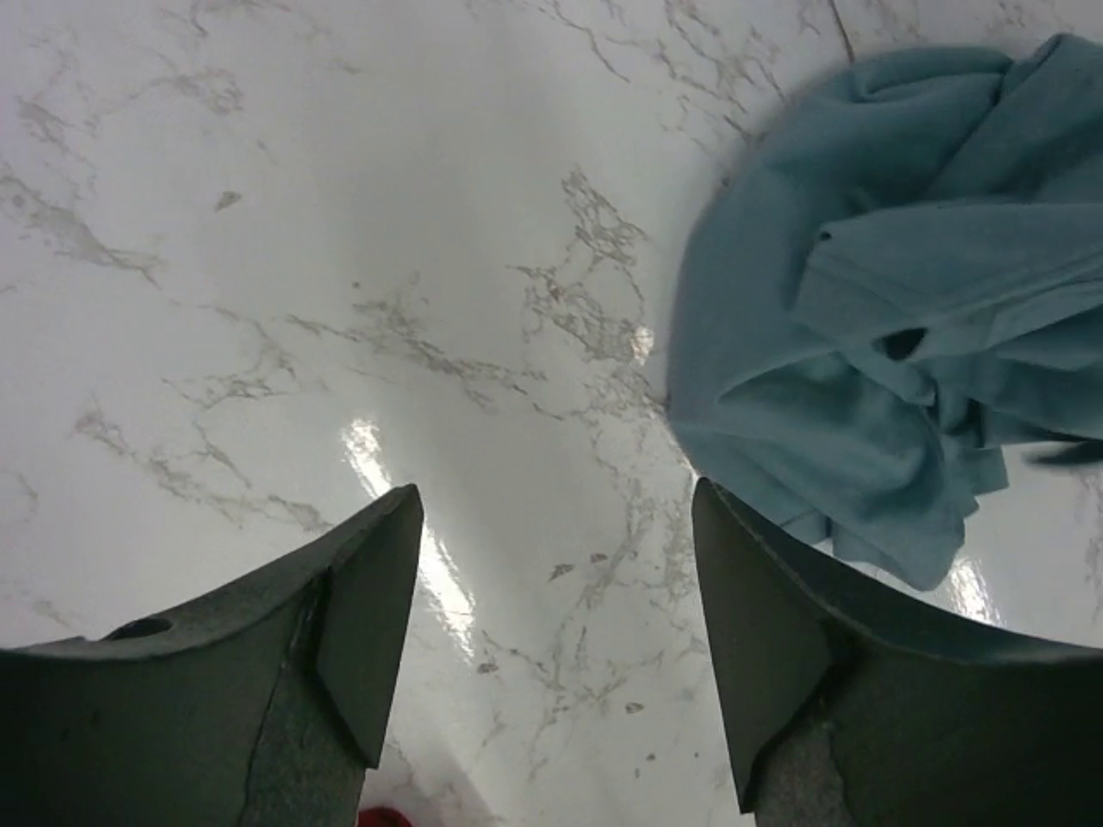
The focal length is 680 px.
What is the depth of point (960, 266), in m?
0.257
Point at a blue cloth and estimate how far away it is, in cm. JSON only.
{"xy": [890, 309], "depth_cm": 26.8}
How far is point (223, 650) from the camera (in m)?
0.064
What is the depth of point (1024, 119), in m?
0.301
